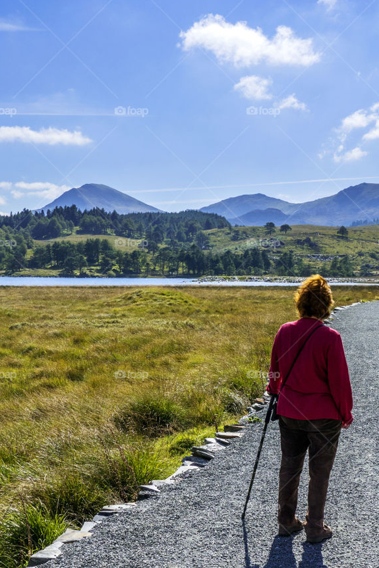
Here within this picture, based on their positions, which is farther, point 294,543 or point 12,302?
point 12,302

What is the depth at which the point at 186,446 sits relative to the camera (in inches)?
293

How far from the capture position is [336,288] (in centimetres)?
6736

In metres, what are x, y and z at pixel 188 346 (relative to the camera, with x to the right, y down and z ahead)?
(-0.02, 2.27, 16.94)

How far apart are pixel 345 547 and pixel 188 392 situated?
6174mm

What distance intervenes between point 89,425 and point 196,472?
2611 millimetres

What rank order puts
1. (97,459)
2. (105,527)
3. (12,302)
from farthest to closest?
1. (12,302)
2. (97,459)
3. (105,527)

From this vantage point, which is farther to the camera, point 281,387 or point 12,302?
point 12,302

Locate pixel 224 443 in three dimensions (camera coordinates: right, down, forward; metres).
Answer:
(0.53, 2.46, 7.09)

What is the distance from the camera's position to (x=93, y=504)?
5185mm

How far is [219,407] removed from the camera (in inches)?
360

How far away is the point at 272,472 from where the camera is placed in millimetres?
5891

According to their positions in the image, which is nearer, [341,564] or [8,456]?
[341,564]

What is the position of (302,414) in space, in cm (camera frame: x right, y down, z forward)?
(98, 114, 398)

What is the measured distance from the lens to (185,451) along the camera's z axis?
7217 mm

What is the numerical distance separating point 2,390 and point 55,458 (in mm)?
7107

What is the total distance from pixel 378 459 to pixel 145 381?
21.5 feet

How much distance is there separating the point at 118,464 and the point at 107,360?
33.1 feet

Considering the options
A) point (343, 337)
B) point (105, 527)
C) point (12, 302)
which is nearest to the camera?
point (105, 527)

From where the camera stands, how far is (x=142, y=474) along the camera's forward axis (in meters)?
5.72

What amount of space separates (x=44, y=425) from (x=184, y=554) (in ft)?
16.7

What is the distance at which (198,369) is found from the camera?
12151mm

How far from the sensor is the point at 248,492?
176 inches
